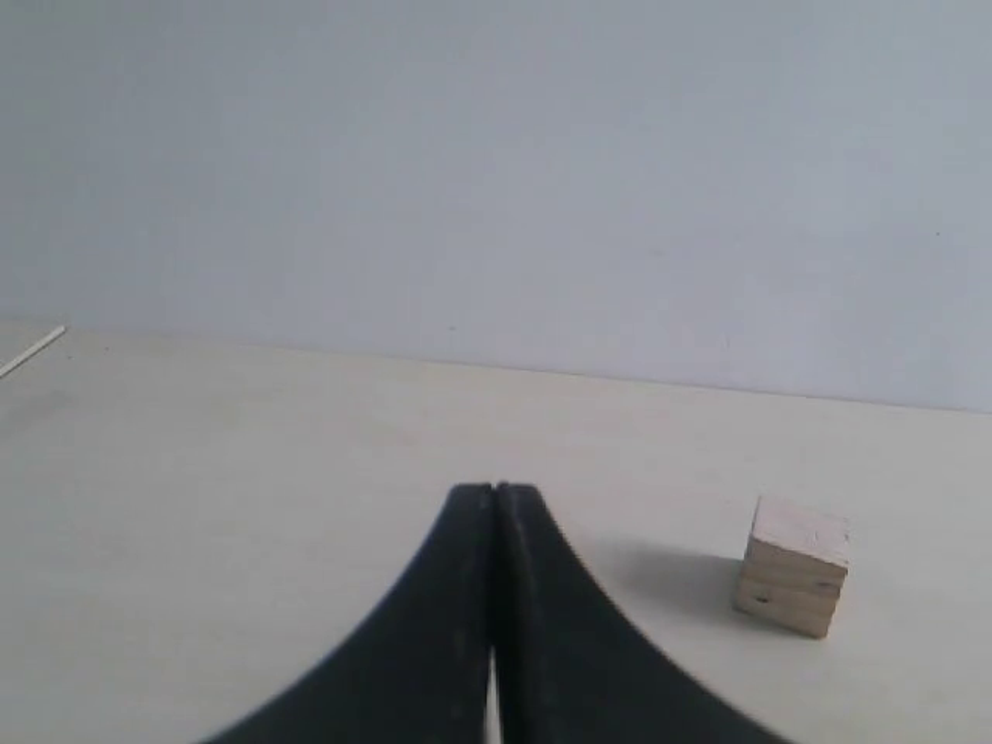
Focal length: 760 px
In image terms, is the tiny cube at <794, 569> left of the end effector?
No.

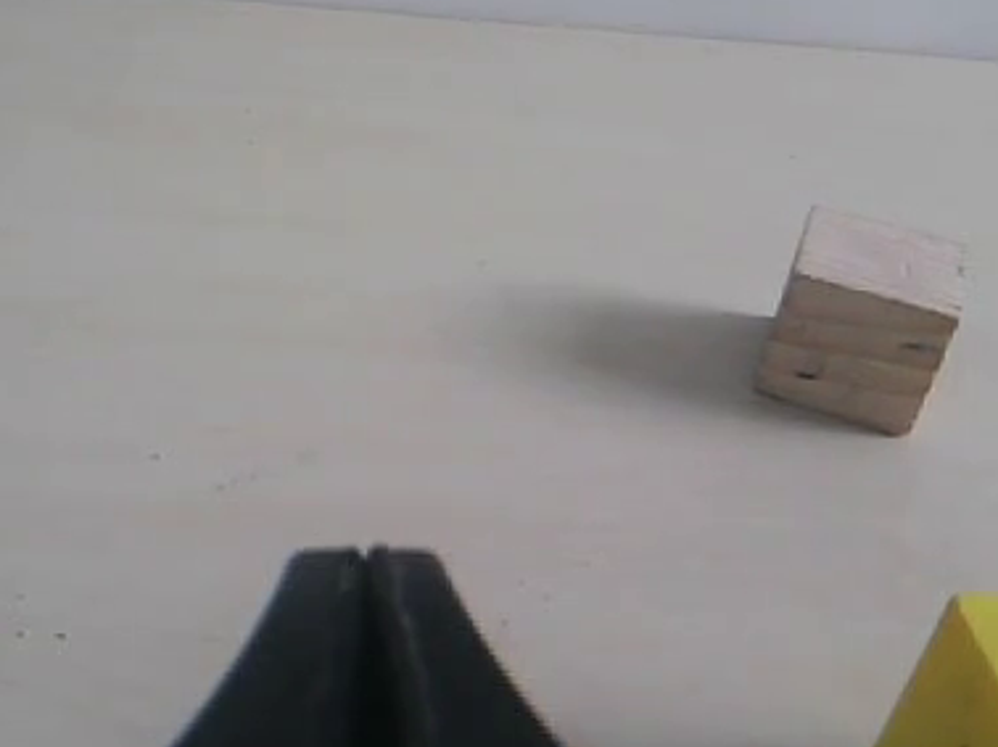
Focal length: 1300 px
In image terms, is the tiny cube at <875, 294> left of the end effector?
No.

